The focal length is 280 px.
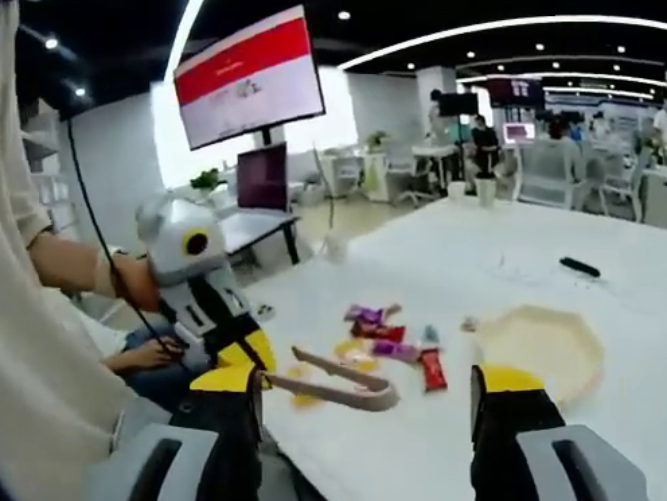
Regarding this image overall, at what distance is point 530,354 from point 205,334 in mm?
434

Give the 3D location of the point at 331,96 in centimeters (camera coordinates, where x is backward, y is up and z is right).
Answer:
(-508.5, 304.9, -10.6)

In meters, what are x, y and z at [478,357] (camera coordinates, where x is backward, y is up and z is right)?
(-0.378, -0.170, 0.218)

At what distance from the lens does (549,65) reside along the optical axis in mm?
3614

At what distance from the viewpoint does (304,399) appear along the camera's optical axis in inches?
15.10

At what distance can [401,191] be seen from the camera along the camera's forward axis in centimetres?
413.2

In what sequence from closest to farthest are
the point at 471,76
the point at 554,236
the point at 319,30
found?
the point at 554,236, the point at 319,30, the point at 471,76

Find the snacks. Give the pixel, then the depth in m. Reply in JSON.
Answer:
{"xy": [382, 346], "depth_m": 0.438}

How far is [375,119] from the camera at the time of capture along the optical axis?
5551 millimetres

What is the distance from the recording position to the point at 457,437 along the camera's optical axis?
269mm

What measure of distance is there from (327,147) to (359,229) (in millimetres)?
2632

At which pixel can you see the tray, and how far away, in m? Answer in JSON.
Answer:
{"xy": [543, 348], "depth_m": 0.339}

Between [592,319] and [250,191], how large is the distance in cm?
109.8

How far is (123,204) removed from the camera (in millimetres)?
3466

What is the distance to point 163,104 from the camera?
3426mm

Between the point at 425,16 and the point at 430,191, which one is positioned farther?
the point at 430,191

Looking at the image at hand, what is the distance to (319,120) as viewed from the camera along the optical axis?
5081mm

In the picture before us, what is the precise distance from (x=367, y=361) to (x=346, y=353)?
41 millimetres

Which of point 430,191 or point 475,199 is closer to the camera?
point 475,199
